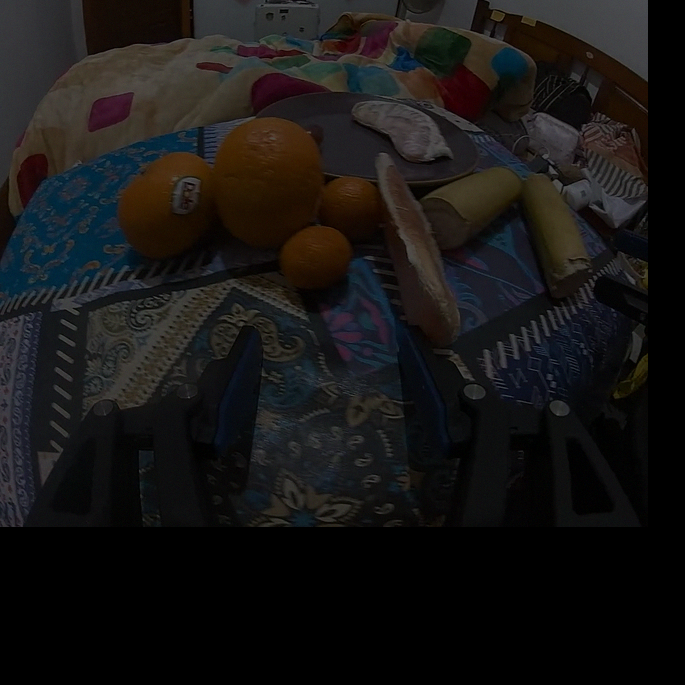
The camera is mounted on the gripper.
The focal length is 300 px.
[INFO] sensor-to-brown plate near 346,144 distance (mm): 242
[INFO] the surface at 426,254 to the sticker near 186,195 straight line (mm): 111
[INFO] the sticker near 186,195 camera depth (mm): 130
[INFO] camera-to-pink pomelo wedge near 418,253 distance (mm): 116
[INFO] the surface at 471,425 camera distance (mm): 64
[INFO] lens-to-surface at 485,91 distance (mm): 517
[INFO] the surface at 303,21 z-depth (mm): 1264
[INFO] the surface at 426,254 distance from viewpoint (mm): 118
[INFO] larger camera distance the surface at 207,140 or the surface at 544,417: surface at 207,140
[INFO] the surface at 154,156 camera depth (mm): 230
